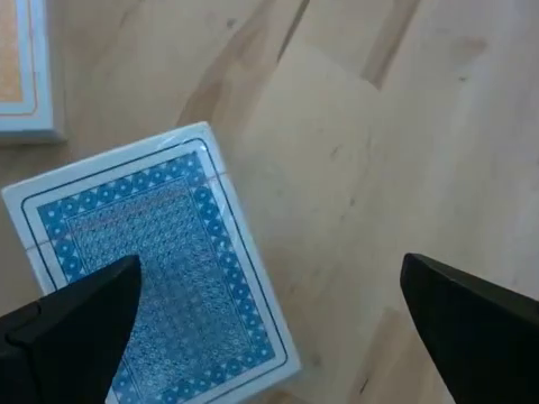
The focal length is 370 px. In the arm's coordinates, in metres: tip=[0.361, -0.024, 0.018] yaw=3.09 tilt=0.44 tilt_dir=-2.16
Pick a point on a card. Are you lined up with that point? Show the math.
Card: at (142, 201)
Going straight down, the gripper lands at: (264, 264)
Gap right in the picture ≈ -0.039 m
Gap up in the picture ≈ 0.021 m
Picture right, in the arm's axes = (cos(yaw), sin(yaw)) = (cos(3.09), sin(3.09)) = (-0.999, 0.052)
Picture up, in the arm's axes = (-sin(yaw), cos(yaw)) = (-0.052, -0.999)
Move = gap right × picture right + gap up × picture up = -0.039 × (-0.999, 0.052) + 0.021 × (-0.052, -0.999) = (0.038, -0.023) m
New position = tip + move = (0.361, -0.024) + (0.038, -0.023) = (0.399, -0.047) m
Length of the move = √(0.038² + (-0.023)²) = 0.044 m
Lined up (within 0.02 m)? 0.044 ≥ 0.02, so no
